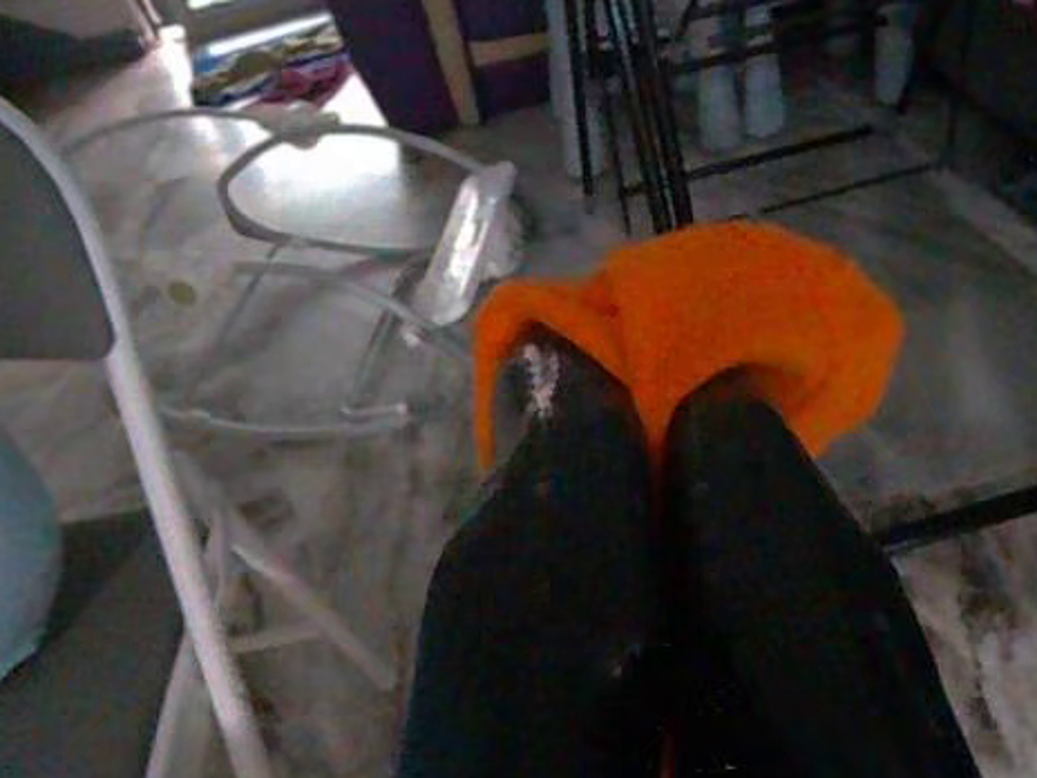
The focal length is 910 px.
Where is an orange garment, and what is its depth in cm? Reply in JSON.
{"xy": [714, 311], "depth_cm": 8.7}
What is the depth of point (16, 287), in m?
0.479
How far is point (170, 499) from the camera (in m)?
0.516
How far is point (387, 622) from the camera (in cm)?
94.4
